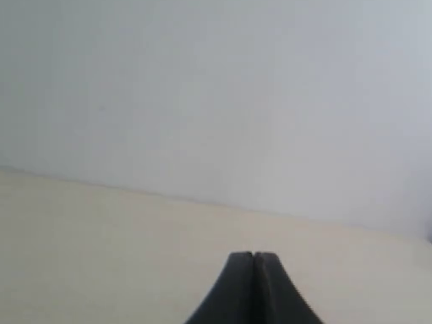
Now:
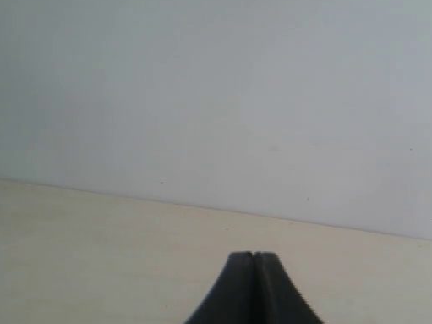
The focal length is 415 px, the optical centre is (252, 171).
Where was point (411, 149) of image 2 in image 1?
[238, 123]
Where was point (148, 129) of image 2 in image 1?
out of view
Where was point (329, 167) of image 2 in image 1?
[157, 135]
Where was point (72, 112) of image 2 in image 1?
out of view
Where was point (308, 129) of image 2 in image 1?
[135, 92]
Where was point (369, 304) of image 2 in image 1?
[184, 274]
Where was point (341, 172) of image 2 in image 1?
[169, 140]
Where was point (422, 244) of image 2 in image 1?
[242, 213]
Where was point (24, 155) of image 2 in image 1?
out of view
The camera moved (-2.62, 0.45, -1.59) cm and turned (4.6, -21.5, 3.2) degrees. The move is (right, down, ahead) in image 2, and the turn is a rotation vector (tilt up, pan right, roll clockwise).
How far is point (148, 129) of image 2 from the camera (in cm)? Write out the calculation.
Match in image 1: out of view, so can't triangulate
Depth by eye ≈ 64.8 cm
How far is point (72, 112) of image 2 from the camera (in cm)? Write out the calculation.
Match in image 1: out of view, so can't triangulate
Depth by eye ≈ 62.6 cm
